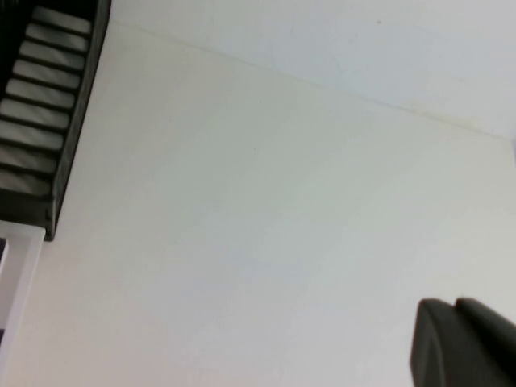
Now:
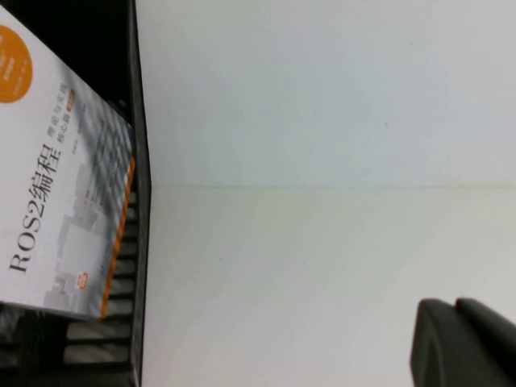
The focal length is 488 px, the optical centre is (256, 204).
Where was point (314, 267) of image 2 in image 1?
[264, 155]
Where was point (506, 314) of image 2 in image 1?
[431, 244]
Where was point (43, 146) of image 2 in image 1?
out of view
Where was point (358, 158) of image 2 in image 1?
[339, 54]
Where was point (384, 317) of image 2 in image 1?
[319, 219]
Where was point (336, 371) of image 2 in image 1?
[260, 258]
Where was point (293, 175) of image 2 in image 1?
[267, 53]
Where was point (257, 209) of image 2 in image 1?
[220, 79]
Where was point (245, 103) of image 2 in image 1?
out of view
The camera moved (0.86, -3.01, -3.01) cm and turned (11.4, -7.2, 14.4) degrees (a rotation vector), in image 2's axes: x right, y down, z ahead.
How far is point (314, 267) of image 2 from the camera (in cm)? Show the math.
Match in image 1: (264, 155)
Lens distortion: small
Corrected for the turn = (264, 155) rotated by (-11.4, 7.2, -14.4) degrees = (325, 243)
Disparity in y = 243 − 267 = -24 px
Pixels from centre = 243 − 204 = 39 px
Depth = (focal length × move down − pixels from centre × move ahead) / disparity = (488 × (-3.01) − 39 × (-3.01)) / (-24) = (-1468.88 − (-117.39)) / (-24) = -1351.49 / (-24) = 56.3 cm
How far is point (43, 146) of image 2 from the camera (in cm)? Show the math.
Match in image 1: out of view, so can't triangulate
Depth by eye ≈ 35.2 cm
